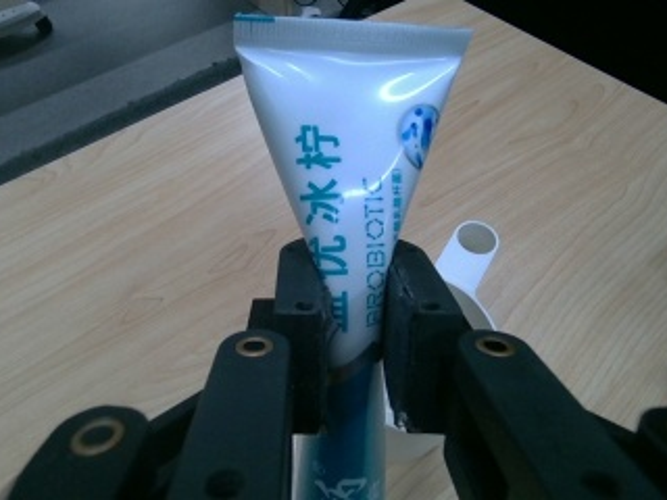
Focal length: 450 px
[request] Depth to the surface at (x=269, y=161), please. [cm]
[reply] 39.9
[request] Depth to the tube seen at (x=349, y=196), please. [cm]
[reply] 8.7
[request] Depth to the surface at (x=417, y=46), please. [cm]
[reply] 8.4
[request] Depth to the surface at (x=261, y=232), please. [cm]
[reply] 35.5
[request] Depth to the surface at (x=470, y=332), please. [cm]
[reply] 7.7
